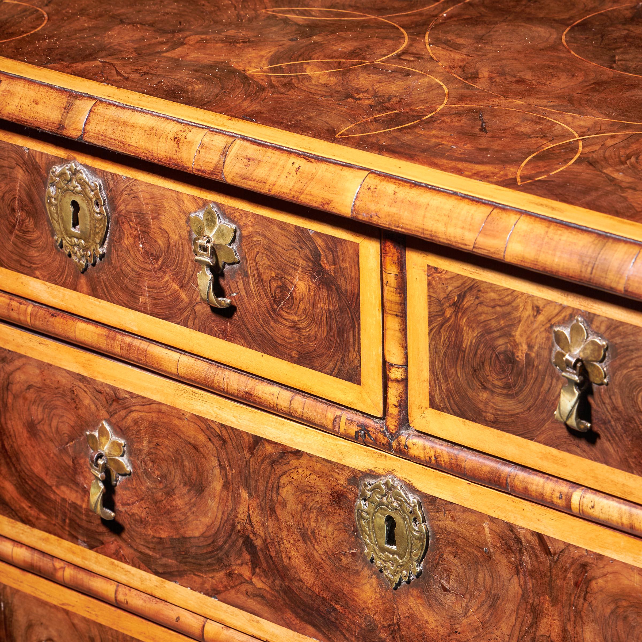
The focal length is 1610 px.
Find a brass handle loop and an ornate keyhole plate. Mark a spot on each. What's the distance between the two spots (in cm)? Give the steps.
Brass handle loop: pixel (577, 370), depth ≈ 88.4 cm
Ornate keyhole plate: pixel (392, 530), depth ≈ 101.4 cm
Gap in the image plane ≈ 14.1 cm
Depth gap = 101.4 - 88.4 = 13.0 cm
Distance = √(gap in the image plane² + depth gap²) = √(14.1² + 13.0²) = 19.2 cm
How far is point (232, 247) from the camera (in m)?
0.983
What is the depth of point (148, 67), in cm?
103.2
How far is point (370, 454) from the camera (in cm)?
100.1
